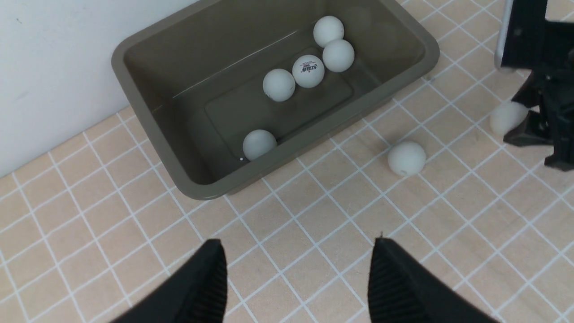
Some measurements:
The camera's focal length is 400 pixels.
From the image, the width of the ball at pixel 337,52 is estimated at four centimetres.
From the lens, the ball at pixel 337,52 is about fifty centimetres away.
